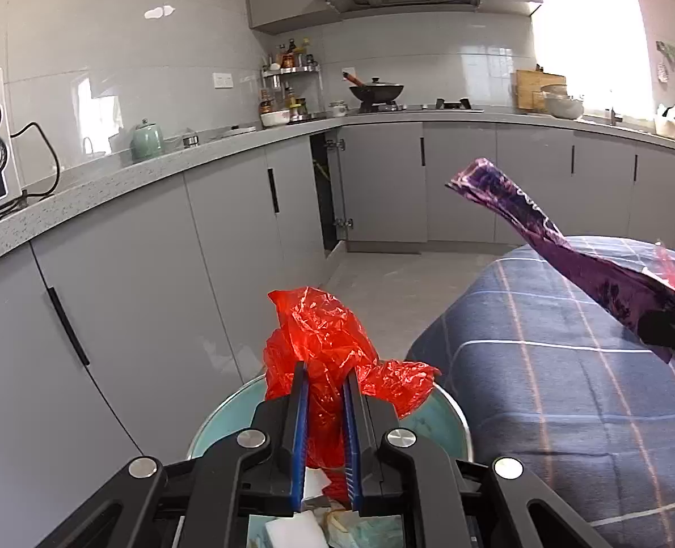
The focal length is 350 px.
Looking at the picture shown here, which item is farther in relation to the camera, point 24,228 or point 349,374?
point 24,228

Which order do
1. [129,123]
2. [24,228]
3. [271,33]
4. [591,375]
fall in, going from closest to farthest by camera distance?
[591,375], [24,228], [129,123], [271,33]

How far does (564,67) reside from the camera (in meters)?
1.650

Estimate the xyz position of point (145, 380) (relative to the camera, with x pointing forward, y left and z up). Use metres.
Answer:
(0.615, 0.391, -0.216)

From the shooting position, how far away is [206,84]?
5.001 ft

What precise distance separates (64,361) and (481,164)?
62.8cm

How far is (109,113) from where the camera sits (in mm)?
1009

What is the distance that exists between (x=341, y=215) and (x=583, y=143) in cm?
143.7

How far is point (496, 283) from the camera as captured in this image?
0.398 meters

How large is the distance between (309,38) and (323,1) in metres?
0.428

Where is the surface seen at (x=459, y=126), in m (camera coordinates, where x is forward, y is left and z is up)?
(1.587, -0.619, 0.749)

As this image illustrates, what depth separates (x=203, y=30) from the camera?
1409 mm

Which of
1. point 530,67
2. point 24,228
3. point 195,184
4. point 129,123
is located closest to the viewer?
point 24,228

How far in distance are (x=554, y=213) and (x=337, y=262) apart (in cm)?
124.8

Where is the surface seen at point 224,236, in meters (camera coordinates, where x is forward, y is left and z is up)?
(0.878, 0.292, 0.101)

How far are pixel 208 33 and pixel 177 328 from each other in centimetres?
162.7

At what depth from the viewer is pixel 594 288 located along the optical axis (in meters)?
0.167

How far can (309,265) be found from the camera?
4.804ft

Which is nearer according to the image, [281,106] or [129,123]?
[129,123]

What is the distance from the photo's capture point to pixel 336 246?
198.0 cm

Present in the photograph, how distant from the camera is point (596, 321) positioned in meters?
0.311

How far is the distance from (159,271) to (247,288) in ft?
1.196
